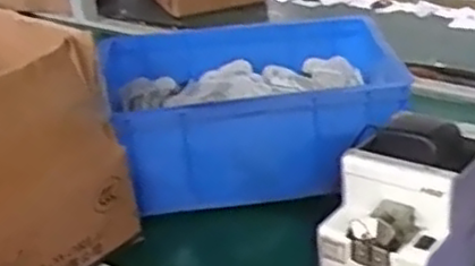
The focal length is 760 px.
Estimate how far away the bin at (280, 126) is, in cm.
104.7
